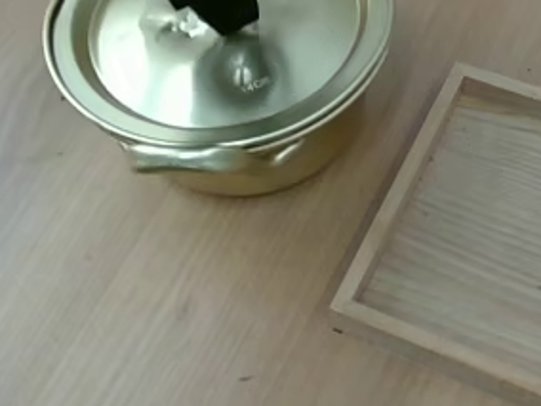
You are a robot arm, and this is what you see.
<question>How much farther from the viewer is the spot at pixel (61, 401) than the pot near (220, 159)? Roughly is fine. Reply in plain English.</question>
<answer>Approximately 5 cm.</answer>
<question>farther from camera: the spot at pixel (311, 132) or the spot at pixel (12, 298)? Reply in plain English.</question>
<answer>Farther: the spot at pixel (12, 298)</answer>
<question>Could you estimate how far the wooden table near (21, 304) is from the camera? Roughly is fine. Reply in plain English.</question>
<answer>It's roughly 39 cm from the lens.</answer>
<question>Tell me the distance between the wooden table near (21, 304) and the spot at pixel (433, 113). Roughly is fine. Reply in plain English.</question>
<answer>About 23 cm apart.</answer>
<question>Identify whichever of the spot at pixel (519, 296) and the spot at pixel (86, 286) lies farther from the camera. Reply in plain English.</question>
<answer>The spot at pixel (86, 286), by depth.</answer>
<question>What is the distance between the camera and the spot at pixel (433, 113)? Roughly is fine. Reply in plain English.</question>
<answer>Around 38 cm.</answer>
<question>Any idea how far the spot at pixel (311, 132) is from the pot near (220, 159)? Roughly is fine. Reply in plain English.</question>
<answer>They're about 5 cm apart.</answer>
